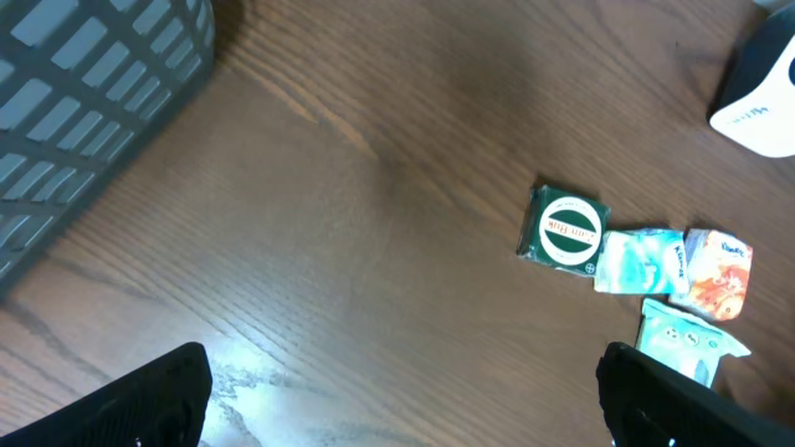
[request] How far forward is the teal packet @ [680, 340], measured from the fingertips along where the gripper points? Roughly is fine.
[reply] approximately 0.20 m
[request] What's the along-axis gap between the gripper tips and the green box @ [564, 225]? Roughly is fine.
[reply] approximately 0.23 m
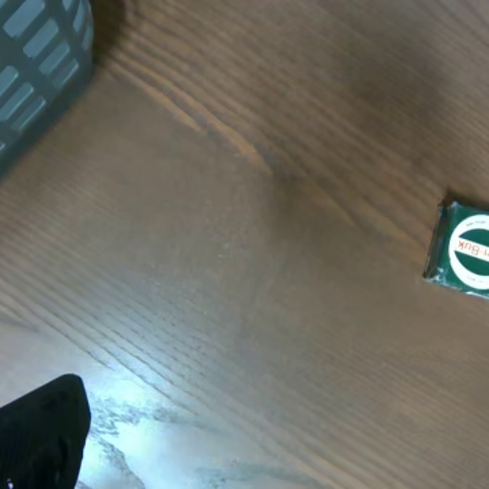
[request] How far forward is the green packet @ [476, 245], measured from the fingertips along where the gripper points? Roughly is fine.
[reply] approximately 0.23 m
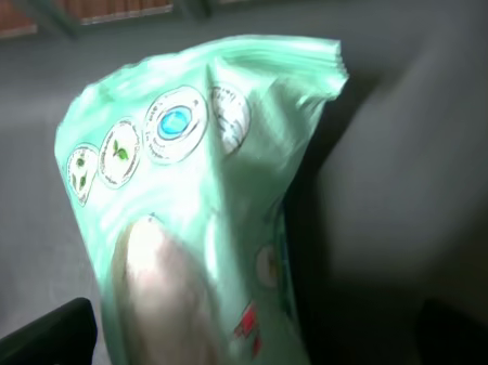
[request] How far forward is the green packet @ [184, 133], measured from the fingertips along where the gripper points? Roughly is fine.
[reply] approximately 0.01 m
